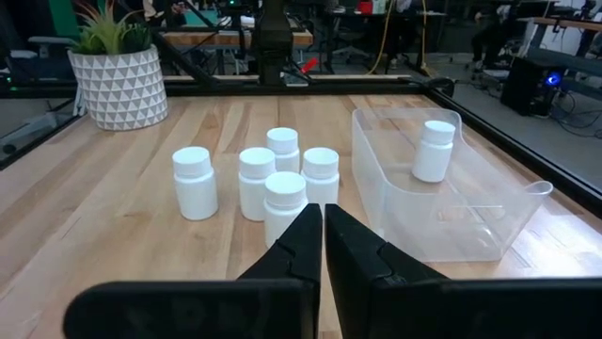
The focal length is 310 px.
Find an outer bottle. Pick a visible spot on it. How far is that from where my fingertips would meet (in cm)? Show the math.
Where the fingertips would meet: pixel (329, 220), depth: about 10.9 cm
Outer bottle: pixel (193, 169), depth: about 29.9 cm
Forward = object depth - fingertip depth = 29.9 - 10.9 = 19.0 cm
Right of the fingertips: about -11.4 cm
Down from the fingertips: about -1.7 cm
Straight-line distance = sqrt(forward^2 + right^2 + down^2) = sqrt(19.0^2 + (-11.4)^2 + (-1.7)^2) = 22.2 cm
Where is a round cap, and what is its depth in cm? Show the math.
Location: (258, 156)
Edge pixels: (239, 162), (275, 162)
Size in pixels = 275 - 239 = 36 px
True size: about 3.5 cm
Depth = focal length * true size / size in pixels = 310 * 3.5 / 36 = 30.1 cm
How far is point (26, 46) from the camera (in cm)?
245.5
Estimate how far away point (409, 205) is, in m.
0.244
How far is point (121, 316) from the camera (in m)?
0.037
